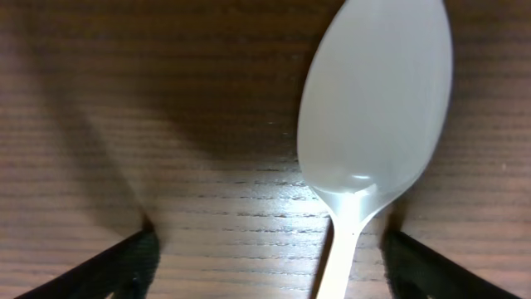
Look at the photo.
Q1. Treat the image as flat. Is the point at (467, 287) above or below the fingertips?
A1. below

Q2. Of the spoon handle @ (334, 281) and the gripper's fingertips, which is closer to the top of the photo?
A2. the gripper's fingertips

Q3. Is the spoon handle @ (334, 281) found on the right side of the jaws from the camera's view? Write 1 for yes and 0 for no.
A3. 1

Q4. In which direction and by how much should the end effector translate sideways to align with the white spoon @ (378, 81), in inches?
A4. 1.1in to the right

